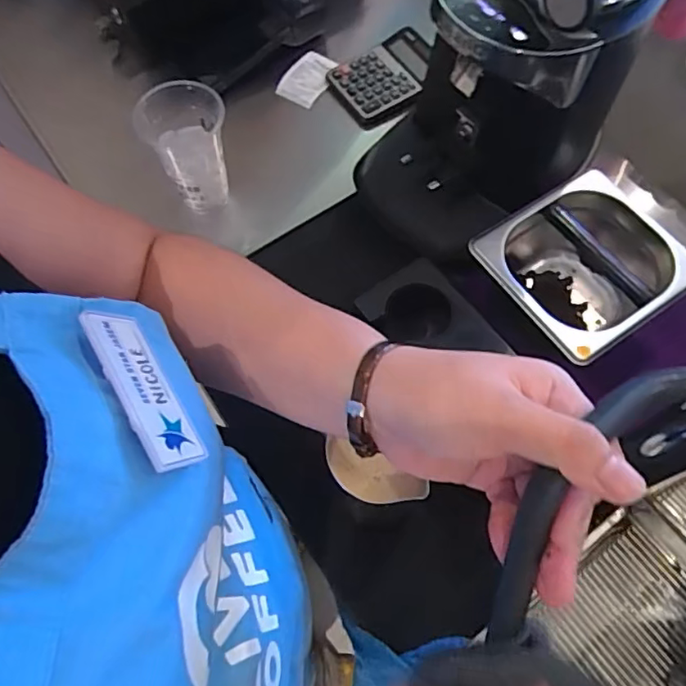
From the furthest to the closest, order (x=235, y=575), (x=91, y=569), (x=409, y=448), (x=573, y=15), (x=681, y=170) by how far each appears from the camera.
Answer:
(x=681, y=170) → (x=573, y=15) → (x=235, y=575) → (x=409, y=448) → (x=91, y=569)

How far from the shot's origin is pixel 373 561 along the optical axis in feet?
1.760

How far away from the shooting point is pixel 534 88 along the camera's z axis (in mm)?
498

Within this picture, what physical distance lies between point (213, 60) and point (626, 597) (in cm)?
89.8

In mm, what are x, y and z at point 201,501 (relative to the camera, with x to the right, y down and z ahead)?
(-60, 68, 249)

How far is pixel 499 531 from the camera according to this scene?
25.9cm

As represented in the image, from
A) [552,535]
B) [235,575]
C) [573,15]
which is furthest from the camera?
[573,15]

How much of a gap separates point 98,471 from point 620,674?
409 mm

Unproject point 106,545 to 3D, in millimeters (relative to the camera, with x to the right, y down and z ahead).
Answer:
(-83, 71, 203)

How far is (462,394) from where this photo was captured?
23.9 centimetres

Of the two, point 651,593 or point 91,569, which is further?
point 651,593

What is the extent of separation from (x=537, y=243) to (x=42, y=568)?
23.97 inches

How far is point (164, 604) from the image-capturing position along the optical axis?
21.9 cm

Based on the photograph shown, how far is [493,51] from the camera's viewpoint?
1.569 ft

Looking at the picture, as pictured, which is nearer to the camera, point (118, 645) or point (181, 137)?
point (118, 645)

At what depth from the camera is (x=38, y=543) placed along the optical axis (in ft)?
0.596

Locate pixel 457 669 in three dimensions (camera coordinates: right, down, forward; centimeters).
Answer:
(5.6, 16.0, 28.5)

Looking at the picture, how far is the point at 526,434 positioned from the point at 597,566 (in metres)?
0.296

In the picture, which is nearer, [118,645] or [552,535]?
[118,645]

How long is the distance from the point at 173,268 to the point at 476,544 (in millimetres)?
369

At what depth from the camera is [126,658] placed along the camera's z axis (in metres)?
0.203

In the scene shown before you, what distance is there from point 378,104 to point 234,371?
0.566m

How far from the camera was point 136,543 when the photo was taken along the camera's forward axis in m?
0.213
